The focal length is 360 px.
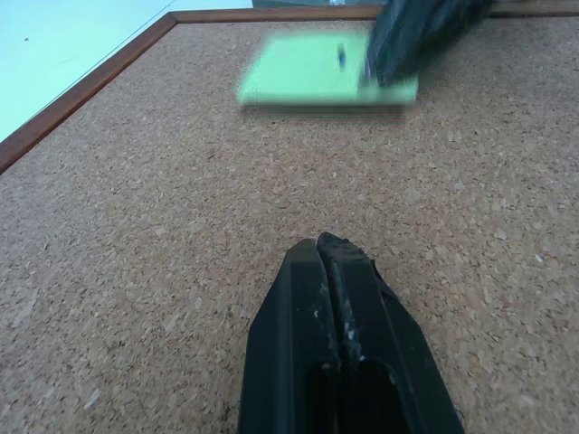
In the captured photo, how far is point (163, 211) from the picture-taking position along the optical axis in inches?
5.11

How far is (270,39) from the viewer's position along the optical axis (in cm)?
21.3

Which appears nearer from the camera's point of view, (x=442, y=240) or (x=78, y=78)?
(x=442, y=240)

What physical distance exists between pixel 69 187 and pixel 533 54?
218 millimetres

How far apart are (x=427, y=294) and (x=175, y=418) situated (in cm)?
7.2

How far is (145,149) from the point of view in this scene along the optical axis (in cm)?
15.7

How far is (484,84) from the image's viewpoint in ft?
0.505

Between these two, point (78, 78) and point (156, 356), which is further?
point (78, 78)

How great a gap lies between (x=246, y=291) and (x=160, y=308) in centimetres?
2.6

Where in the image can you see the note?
(308, 78)

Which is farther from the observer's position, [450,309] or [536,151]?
[536,151]

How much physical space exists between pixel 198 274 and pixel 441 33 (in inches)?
5.02

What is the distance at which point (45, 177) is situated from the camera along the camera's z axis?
0.505 feet

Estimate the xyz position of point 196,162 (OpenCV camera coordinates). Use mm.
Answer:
(-38, -24, 145)

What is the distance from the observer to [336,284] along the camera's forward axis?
73 millimetres

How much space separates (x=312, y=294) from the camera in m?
0.070

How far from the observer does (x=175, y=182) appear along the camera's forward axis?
0.139 metres

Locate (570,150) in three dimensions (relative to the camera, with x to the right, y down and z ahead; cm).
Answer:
(9.9, -2.4, 12.2)
